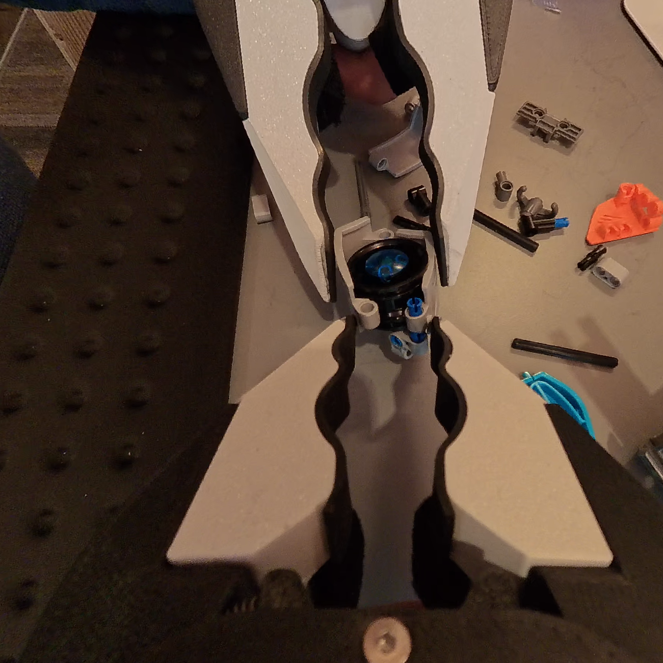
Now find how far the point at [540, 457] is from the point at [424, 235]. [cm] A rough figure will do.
10 cm
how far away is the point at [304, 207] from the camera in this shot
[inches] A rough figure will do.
6 in
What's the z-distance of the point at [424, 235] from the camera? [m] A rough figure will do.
0.15 m
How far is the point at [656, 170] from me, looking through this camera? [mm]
213 mm
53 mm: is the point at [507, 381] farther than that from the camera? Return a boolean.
True
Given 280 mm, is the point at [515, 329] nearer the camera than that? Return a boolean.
True
